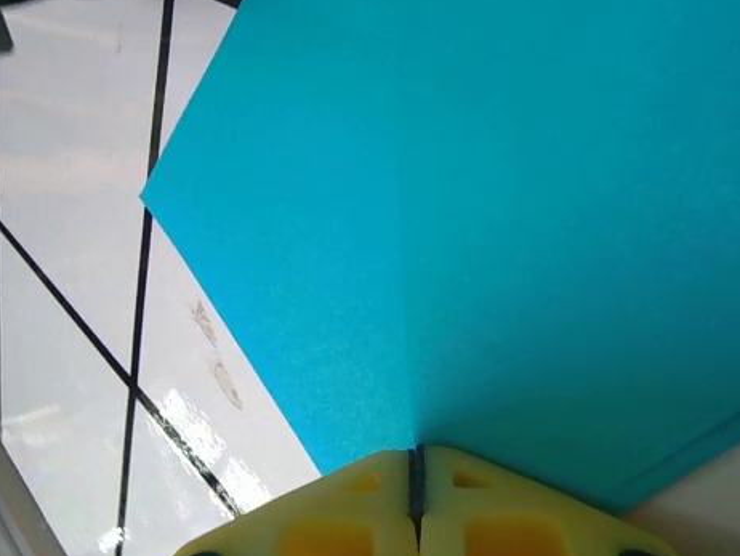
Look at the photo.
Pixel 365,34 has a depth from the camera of 3.4 inches.
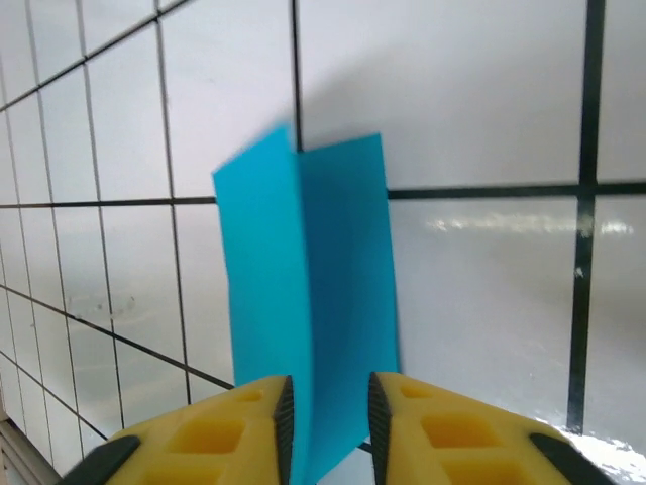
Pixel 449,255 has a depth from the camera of 5.1 inches.
